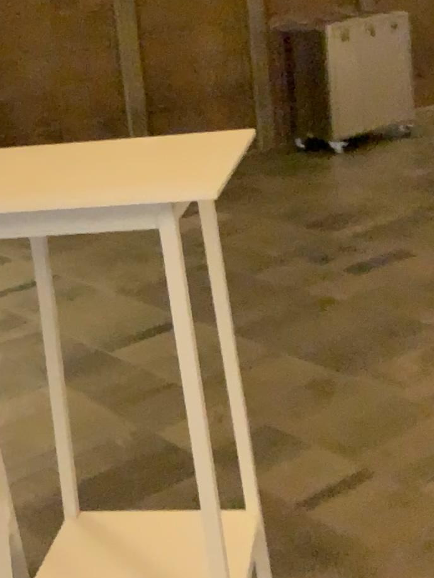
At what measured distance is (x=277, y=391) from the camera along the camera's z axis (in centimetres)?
372

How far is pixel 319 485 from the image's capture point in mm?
3040

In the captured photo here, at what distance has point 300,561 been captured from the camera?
2.68m

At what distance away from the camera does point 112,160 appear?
193cm

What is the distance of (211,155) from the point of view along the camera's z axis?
1.89 metres

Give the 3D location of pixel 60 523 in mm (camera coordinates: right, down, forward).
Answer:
(-417, 623, 2718)

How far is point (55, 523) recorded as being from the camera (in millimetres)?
2866

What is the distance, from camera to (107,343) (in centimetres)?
434

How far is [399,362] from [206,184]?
221cm

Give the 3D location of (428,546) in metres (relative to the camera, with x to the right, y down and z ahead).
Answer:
(0.55, 0.67, 2.69)

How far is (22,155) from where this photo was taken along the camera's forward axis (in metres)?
2.09

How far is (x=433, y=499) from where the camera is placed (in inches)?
114

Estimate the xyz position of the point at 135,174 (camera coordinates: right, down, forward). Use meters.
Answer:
(-0.15, -0.21, 1.84)
